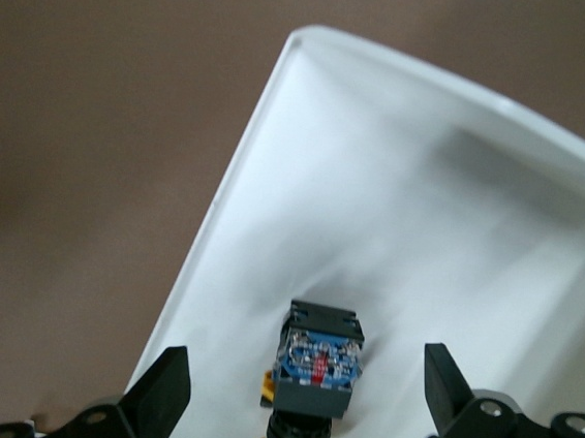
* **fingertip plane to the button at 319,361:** 0.6 cm.
